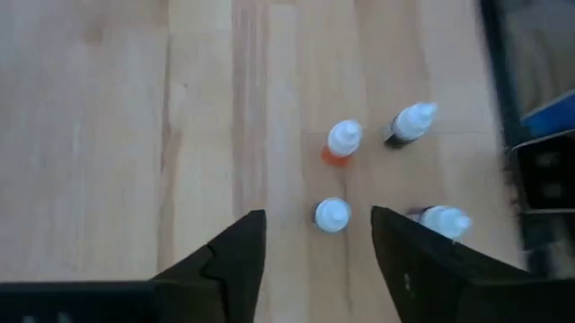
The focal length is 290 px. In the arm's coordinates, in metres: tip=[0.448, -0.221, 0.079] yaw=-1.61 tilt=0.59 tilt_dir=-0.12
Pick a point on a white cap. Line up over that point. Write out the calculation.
White cap: at (334, 210)
Where the gripper would land: (299, 224)
Gap right in the image ≈ 0.016 m
Gap up in the image ≈ 0.006 m
Image right, in the arm's axes = (cos(yaw), sin(yaw)) = (cos(-1.61), sin(-1.61)) = (-0.039, -0.999)
Image up, in the arm's axes = (-sin(yaw), cos(yaw)) = (0.999, -0.039)
Move = gap right × image right + gap up × image up = 0.016 × (-0.039, -0.999) + 0.006 × (0.999, -0.039) = (0.005, -0.016) m
Goal = tip + move = (0.448, -0.221) + (0.005, -0.016) = (0.453, -0.237) m
Distance to move = √(0.005² + (-0.016)²) = 0.017 m
Lined up before moving (within 0.02 m)? 0.017 < 0.02, so yes
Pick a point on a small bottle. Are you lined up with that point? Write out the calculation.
Small bottle: at (344, 138)
Where the gripper would land: (299, 224)
Gap right in the image ≈ 0.021 m
Gap up in the image ≈ 0.043 m
Image right, in the arm's axes = (cos(yaw), sin(yaw)) = (cos(-1.61), sin(-1.61)) = (-0.039, -0.999)
Image up, in the arm's axes = (-sin(yaw), cos(yaw)) = (0.999, -0.039)
Move = gap right × image right + gap up × image up = 0.021 × (-0.039, -0.999) + 0.043 × (0.999, -0.039) = (0.042, -0.023) m
Goal = tip + move = (0.448, -0.221) + (0.042, -0.023) = (0.490, -0.244) m
Distance to move = √(0.042² + (-0.023)²) = 0.048 m
Lined up (within 0.02 m)? 0.048 ≥ 0.02, so no
